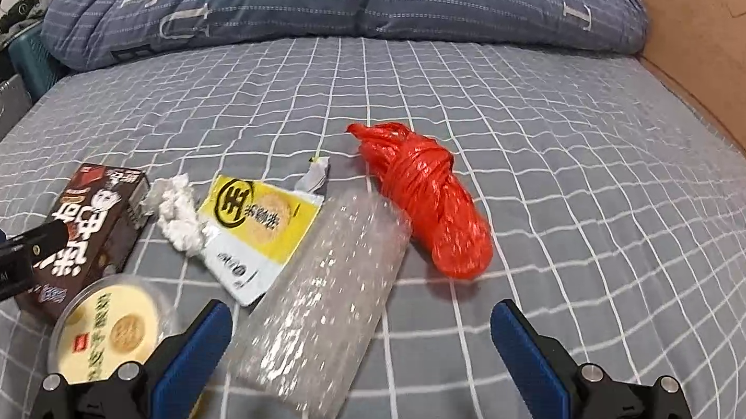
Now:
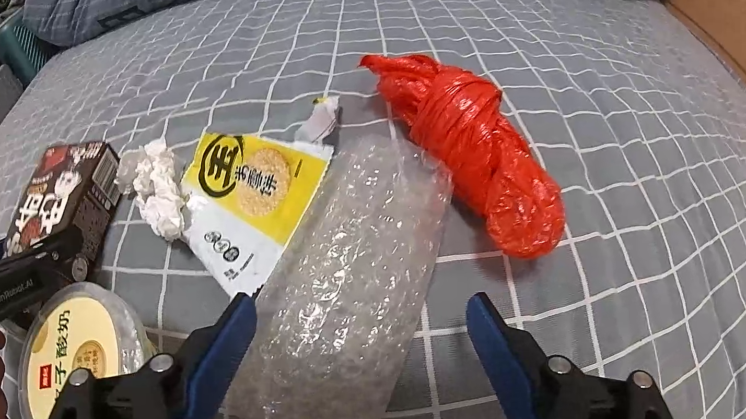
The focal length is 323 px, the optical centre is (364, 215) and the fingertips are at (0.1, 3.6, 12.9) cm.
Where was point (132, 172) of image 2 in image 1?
[158, 197]
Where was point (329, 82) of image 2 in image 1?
[321, 142]
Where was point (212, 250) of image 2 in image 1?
[223, 266]
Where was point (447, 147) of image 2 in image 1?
[407, 198]
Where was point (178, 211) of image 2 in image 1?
[198, 234]
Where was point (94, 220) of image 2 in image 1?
[126, 236]
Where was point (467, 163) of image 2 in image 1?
[420, 210]
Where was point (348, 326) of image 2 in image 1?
[323, 327]
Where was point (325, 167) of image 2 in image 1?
[317, 211]
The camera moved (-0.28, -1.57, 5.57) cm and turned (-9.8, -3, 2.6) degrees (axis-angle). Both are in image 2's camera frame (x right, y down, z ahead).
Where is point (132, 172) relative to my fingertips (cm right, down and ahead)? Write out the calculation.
Same point in image 1: (158, 197)
Lens distortion: too large to triangulate
Depth by eye ≈ 18.5 cm
Right of the camera ≈ -16.4 cm
Down from the camera ≈ -3.1 cm
From the fingertips = (right, down, depth) - fingertips = (-16.4, -3.1, 18.5) - (0.1, 3.6, 12.9) = (-16.5, -6.7, 5.6) cm
Between the fingers? no
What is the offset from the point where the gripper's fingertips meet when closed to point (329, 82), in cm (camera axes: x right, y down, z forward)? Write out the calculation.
Same point in image 1: (321, 142)
Lens distortion: small
With the camera's turn undone = (321, 142) rotated by (9.8, 3, -2.6) degrees = (332, 83)
Disparity in x = 332 - 329 = 3 px, too small to triangulate
Depth by eye ≈ 25.7 cm
Right of the camera ≈ -2.9 cm
Down from the camera ≈ -11.3 cm
From the fingertips = (right, down, depth) - fingertips = (-2.9, -11.3, 25.7) - (0.1, 3.6, 12.9) = (-3.0, -14.9, 12.8) cm
Between the fingers? no
